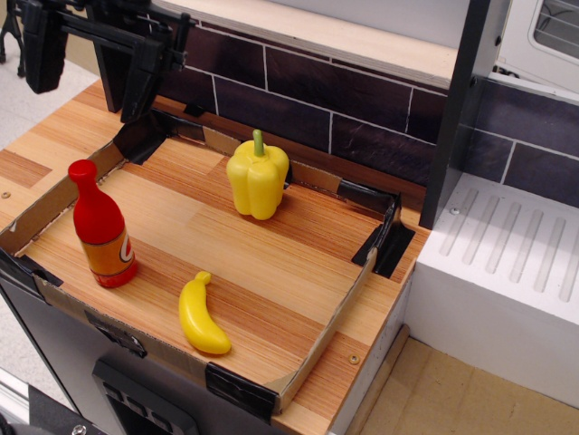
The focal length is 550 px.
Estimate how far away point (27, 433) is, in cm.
25.4
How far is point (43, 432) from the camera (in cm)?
25.4
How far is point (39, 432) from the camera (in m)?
0.254
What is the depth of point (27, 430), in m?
0.255
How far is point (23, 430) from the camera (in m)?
0.254
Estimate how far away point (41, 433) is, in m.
0.253
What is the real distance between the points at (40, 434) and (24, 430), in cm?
0.8
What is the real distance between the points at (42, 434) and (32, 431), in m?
0.005
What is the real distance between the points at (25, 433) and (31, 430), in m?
0.003
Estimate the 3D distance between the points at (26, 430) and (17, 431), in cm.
0.4
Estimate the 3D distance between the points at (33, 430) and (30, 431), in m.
0.001
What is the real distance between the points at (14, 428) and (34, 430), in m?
0.010
